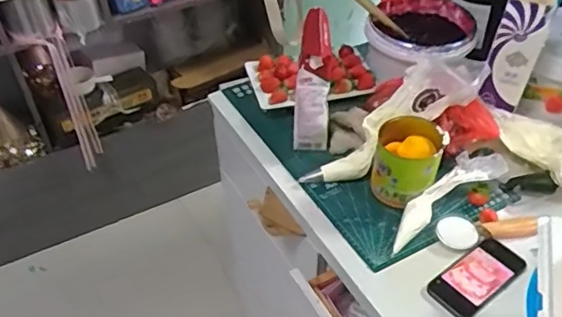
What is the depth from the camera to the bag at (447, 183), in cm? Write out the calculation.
Edge pixels: (392, 247), (507, 163)
Physical span parallel to the image plane ≈ 22.2 cm
Apparent span = √((507 - 392)² + (247 - 163)²) = 142 px
Focal length ≈ 550 px
Distance = focal length × physical span / apparent span = 550 × 22.2 / 142 = 86.0 cm
